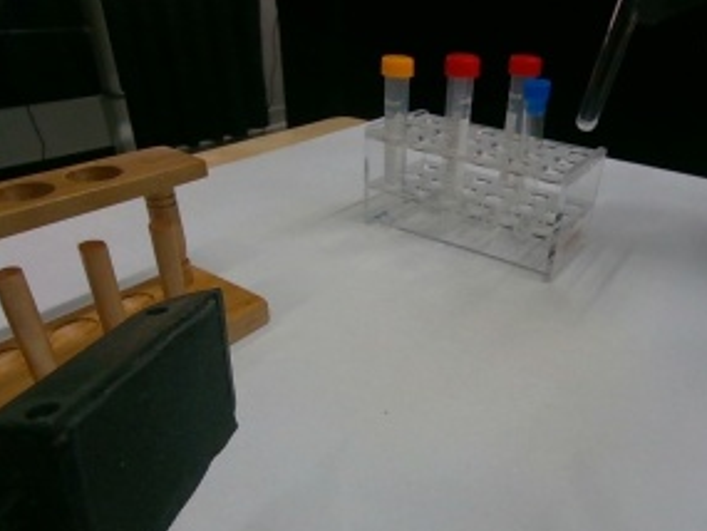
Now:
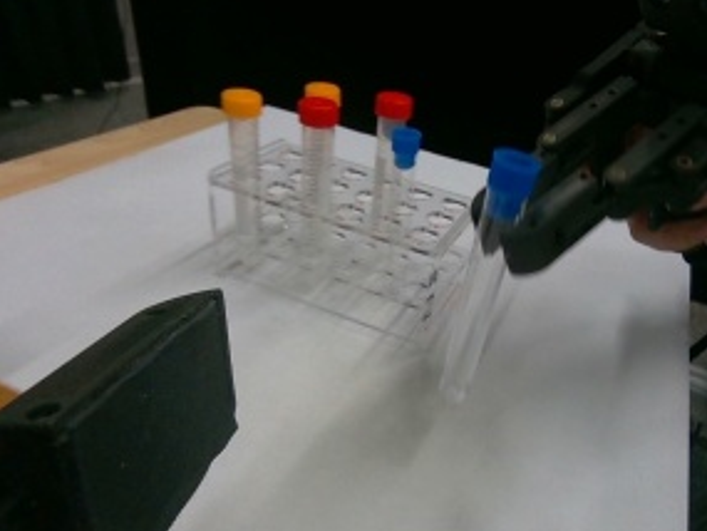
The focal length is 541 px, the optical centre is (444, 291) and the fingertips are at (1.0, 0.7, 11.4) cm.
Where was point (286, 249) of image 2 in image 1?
[427, 197]
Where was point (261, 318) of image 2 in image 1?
[402, 259]
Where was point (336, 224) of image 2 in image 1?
[473, 163]
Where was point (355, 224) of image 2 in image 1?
[490, 161]
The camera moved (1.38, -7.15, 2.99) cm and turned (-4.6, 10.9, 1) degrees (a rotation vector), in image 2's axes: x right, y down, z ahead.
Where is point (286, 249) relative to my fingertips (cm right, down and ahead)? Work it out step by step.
Match in image 1: (427, 197)
Lens distortion: small
With the camera's turn undone = (427, 197) rotated by (4.6, -10.9, -1) degrees = (319, 150)
Shift in y = 150 - 249 = -99 px
Pixels from centre = 150 - 291 = -141 px
Depth = (focal length * move down - pixels from centre * move ahead) / shift = (541 * (-7.15) - (-141) * 2.99) / (-99) = (-3868.15 - (-421.59)) / (-99) = -3446.56 / (-99) = 34.8 cm
Right of the camera = (x - centre x) * depth / focal length = (286 - 444) * 34.8 / 541 = -10.2 cm
Down from the camera = (y - centre y) * depth / focal length = (249 - 291) * 34.8 / 541 = -2.7 cm
Offset = (right, down, depth) - fingertips = (-10.2, -2.7, 34.8) - (1.0, 0.7, 11.4) = (-11.2, -3.4, 23.4) cm
Would closing now pinch that exact spot? no
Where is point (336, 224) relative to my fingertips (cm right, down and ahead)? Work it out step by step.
Match in image 1: (473, 163)
Lens distortion: small
With the camera's turn undone = (473, 163) rotated by (4.6, -10.9, -1) degrees = (366, 115)
Shift in y = 115 - 224 = -109 px
Pixels from centre = 115 - 291 = -176 px
Depth = (focal length * move down - pixels from centre * move ahead) / shift = (541 * (-7.15) - (-176) * 2.99) / (-109) = (-3868.15 - (-526.24)) / (-109) = -3341.91 / (-109) = 30.7 cm
Right of the camera = (x - centre x) * depth / focal length = (336 - 444) * 30.7 / 541 = -6.1 cm
Down from the camera = (y - centre y) * depth / focal length = (224 - 291) * 30.7 / 541 = -3.8 cm
Offset = (right, down, depth) - fingertips = (-6.1, -3.8, 30.7) - (1.0, 0.7, 11.4) = (-7.1, -4.5, 19.3) cm
Would closing now pinch that exact spot? no
